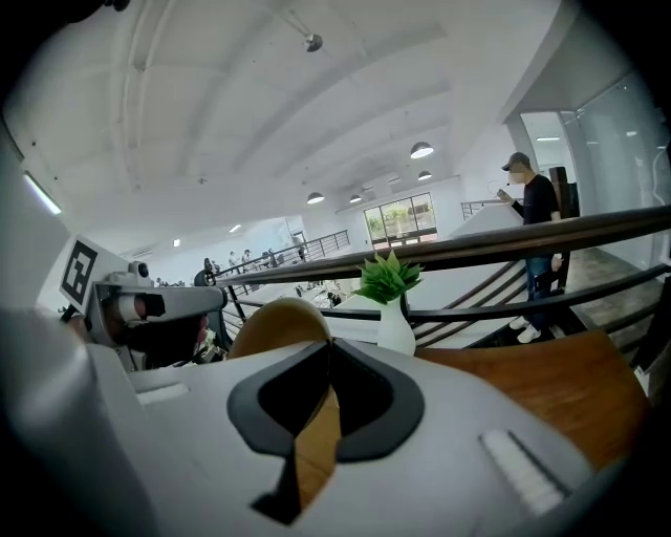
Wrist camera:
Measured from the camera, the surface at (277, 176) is 4.99 meters away.
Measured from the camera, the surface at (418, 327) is 2.05 meters away.
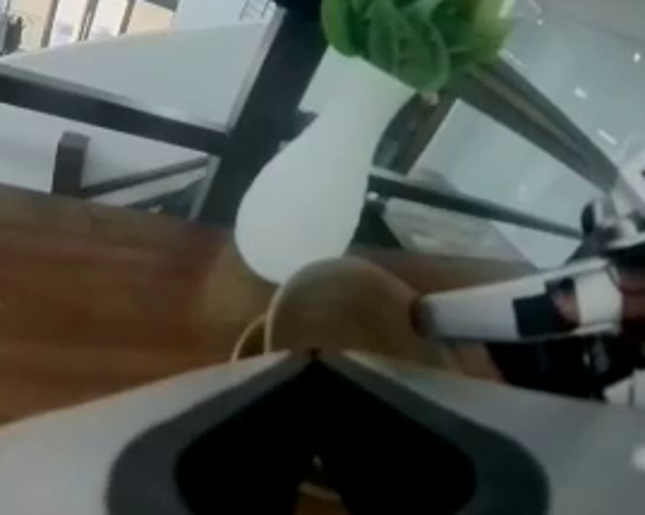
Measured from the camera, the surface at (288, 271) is 0.30 meters away.
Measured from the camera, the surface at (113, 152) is 1.79 meters away.
